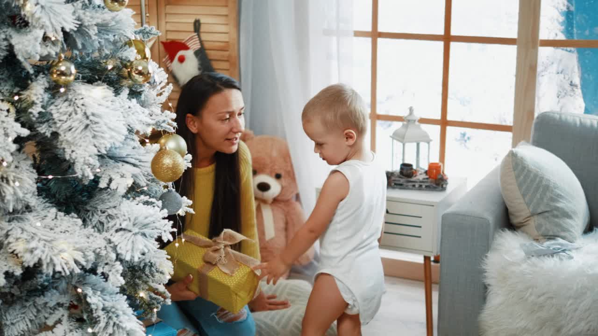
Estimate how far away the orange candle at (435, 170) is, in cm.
251.2
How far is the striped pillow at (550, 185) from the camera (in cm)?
204.7
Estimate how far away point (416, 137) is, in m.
2.514
